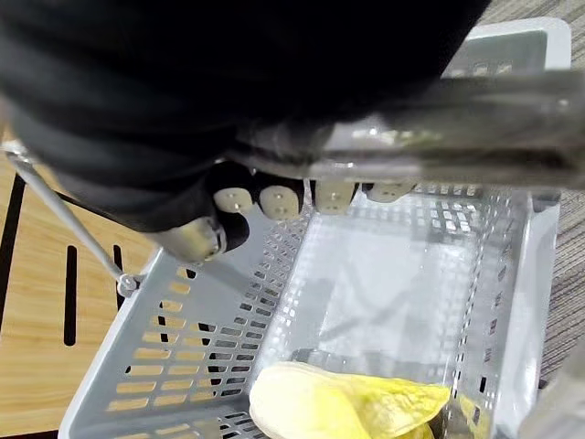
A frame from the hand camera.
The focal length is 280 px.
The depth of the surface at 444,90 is 51 millimetres.
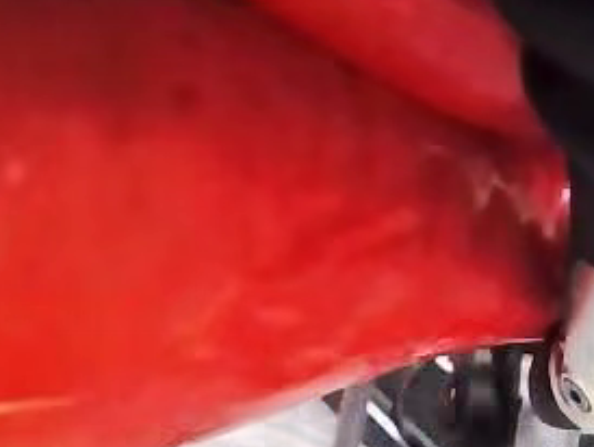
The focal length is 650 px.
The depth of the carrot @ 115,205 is 75 millimetres.
